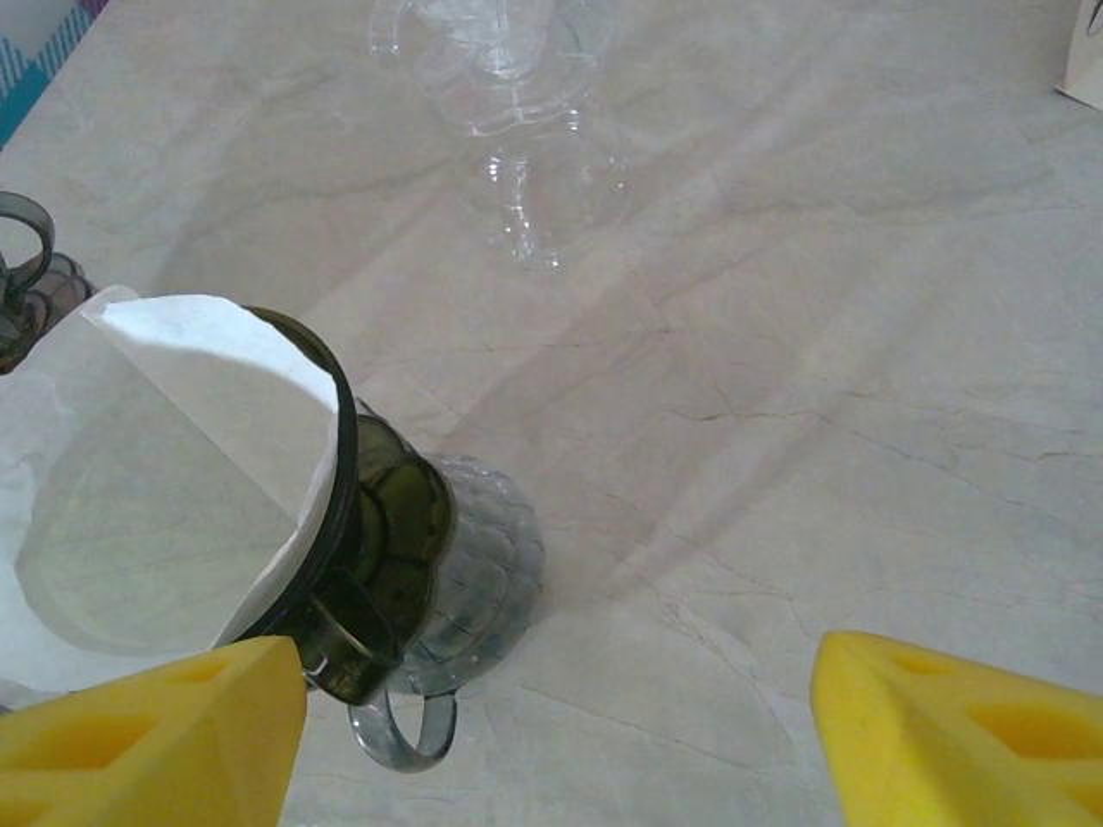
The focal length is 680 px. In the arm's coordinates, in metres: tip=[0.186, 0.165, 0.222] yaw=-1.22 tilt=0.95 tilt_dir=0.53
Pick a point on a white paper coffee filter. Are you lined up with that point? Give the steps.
White paper coffee filter: at (169, 431)
Going straight down, the gripper lands at: (678, 726)
Offset right in the image ≈ -0.131 m
Offset up in the image ≈ 0.077 m
Image right, in the arm's axes = (cos(yaw), sin(yaw)) = (cos(-1.22), sin(-1.22)) = (0.344, -0.939)
Image up, in the arm's axes = (-sin(yaw), cos(yaw)) = (0.939, 0.344)
Move = offset right × image right + offset up × image up = -0.131 × (0.344, -0.939) + 0.077 × (0.939, 0.344) = (0.027, 0.149) m
Target = tip + move = (0.186, 0.165) + (0.027, 0.149) = (0.213, 0.314) m
Length of the move = √(0.027² + 0.149²) = 0.151 m
Lined up (within 0.02 m)? 0.151 ≥ 0.02, so no
